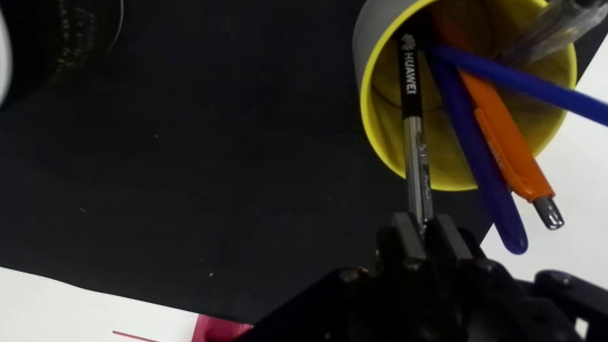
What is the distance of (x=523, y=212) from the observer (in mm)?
335

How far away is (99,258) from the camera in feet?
1.228

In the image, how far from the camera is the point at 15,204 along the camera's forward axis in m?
0.353

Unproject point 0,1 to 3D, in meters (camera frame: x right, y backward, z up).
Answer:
(-0.105, -0.176, 0.059)

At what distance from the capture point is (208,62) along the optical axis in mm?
291

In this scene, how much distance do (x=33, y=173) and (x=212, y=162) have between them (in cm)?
12.4

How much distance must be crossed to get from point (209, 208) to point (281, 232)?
0.180 ft

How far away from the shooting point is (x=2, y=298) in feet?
1.327

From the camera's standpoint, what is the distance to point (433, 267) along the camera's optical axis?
0.415ft

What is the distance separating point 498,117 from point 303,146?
0.505 ft

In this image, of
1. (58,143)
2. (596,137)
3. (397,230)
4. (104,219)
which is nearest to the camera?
(397,230)

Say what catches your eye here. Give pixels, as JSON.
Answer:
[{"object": "black-and-silver pen", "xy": [413, 101]}, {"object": "blue pencil", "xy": [606, 110]}]

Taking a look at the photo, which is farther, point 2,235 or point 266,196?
point 2,235

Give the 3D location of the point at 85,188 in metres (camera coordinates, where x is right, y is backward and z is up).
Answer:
(-0.152, -0.343, -0.013)

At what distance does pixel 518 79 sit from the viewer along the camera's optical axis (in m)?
0.179

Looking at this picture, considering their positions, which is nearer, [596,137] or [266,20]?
[266,20]

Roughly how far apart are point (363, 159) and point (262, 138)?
6.9 centimetres

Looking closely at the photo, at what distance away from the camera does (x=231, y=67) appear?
0.956ft
